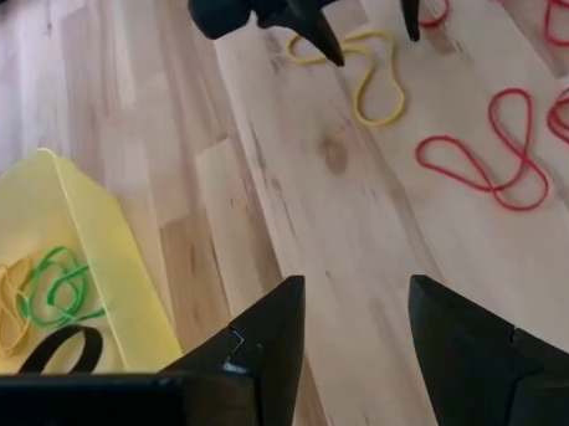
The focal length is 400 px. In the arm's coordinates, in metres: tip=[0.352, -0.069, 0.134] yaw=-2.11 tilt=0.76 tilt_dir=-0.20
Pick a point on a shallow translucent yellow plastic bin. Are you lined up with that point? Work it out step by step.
Shallow translucent yellow plastic bin: pixel (42, 209)
Where the gripper would land if it went straight down: (421, 341)
Error right in the picture ≈ -0.295 m
Error up in the picture ≈ 0.110 m
Picture right, in the arm's axes = (cos(yaw), sin(yaw)) = (cos(-2.11), sin(-2.11)) = (-0.513, -0.858)
Picture up, in the arm's axes = (-sin(yaw), cos(yaw)) = (0.858, -0.513)
Move = error right * picture right + error up * picture up = -0.295 * (-0.513, -0.858) + 0.110 * (0.858, -0.513) = (0.246, 0.197) m
New position = tip + move = (0.352, -0.069) + (0.246, 0.197) = (0.598, 0.128) m
Distance to move = sqrt(0.246^2 + 0.197^2) = 0.315 m
Lined up (within 0.02 m)? 0.315 >= 0.02, so no
